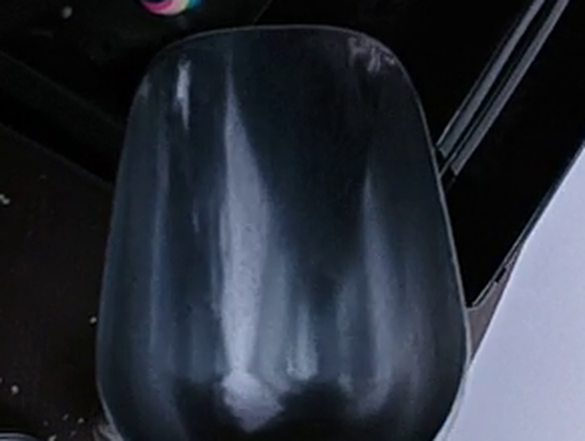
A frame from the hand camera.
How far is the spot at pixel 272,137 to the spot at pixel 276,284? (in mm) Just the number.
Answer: 26
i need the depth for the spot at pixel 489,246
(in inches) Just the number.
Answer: 11.4
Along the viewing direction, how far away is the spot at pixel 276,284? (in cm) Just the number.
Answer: 10.5
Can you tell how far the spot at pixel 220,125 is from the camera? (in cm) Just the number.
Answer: 11.6
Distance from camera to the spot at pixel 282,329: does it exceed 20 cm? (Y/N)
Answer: N
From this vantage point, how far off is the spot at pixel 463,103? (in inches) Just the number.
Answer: 7.4
